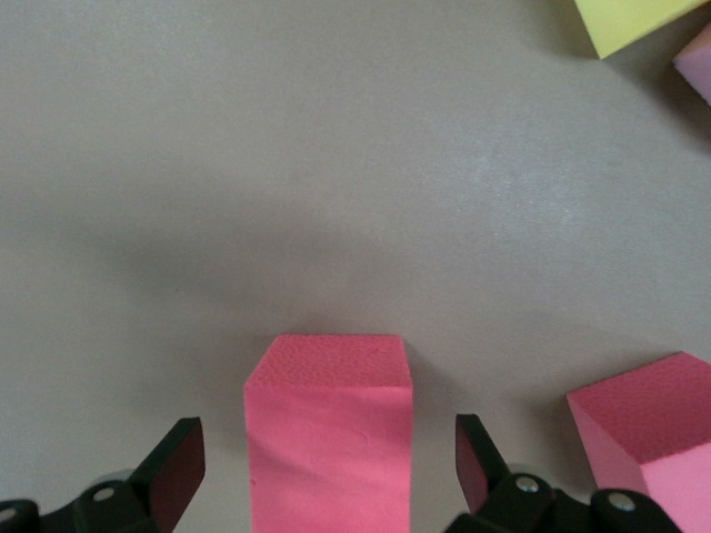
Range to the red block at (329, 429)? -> 14.9 centimetres.
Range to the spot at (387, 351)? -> 18.3 centimetres.
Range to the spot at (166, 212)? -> 19.9 centimetres.
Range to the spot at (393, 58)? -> 18.7 centimetres.
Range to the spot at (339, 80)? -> 18.9 centimetres.
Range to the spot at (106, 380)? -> 21.1 centimetres.
